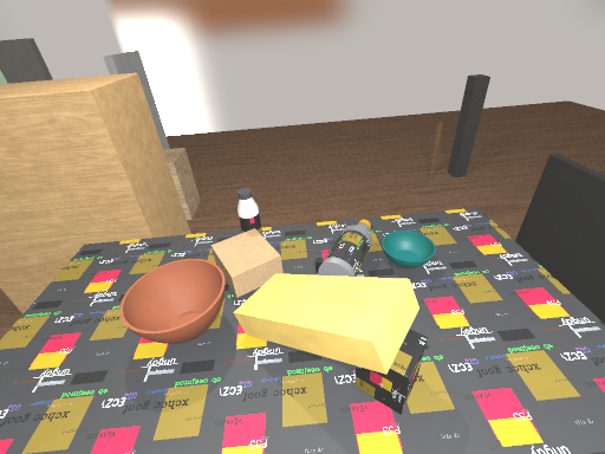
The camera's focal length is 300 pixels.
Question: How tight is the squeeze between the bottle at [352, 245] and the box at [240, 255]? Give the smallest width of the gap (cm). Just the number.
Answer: 7.7

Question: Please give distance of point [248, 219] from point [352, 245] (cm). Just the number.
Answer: 23.5

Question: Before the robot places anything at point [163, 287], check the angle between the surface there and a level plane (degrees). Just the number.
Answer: 64

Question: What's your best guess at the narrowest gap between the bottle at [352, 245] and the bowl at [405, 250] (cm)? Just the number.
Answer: 2.0

